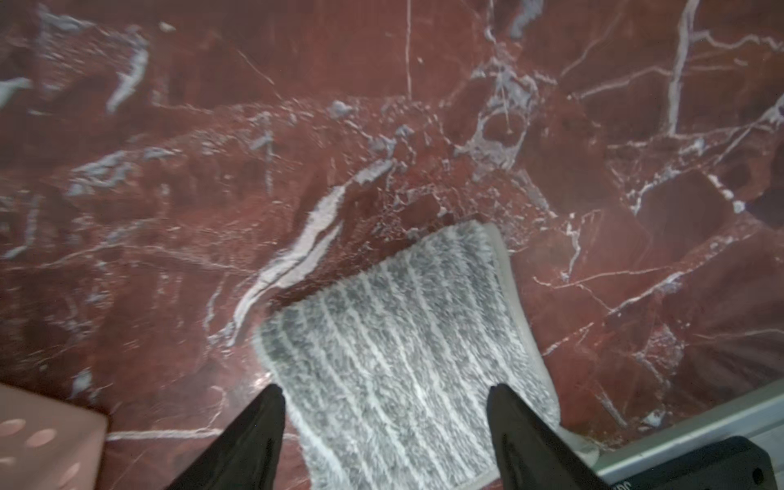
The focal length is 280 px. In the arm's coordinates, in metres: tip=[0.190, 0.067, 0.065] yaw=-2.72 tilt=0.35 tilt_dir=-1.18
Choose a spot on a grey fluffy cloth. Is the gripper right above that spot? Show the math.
Grey fluffy cloth: pixel (385, 356)
Going straight down, the gripper lands at: (386, 338)
Offset right in the picture ~ 0.000 m
Offset up in the picture ~ -0.010 m
Picture right, in the arm's axes = (cos(yaw), sin(yaw)) = (cos(-2.72), sin(-2.72)) = (-0.912, -0.409)
Picture up, in the arm's axes = (-sin(yaw), cos(yaw)) = (0.409, -0.912)
Move = offset right * picture right + offset up * picture up = 0.000 * (-0.912, -0.409) + (-0.010) * (0.409, -0.912) = (-0.004, 0.009) m
Goal = tip + move = (0.190, 0.067) + (-0.004, 0.009) = (0.186, 0.076) m
Distance to move = sqrt((-0.004)**2 + 0.009**2) = 0.010 m
Lined up (within 0.02 m)? 0.010 < 0.02, so yes
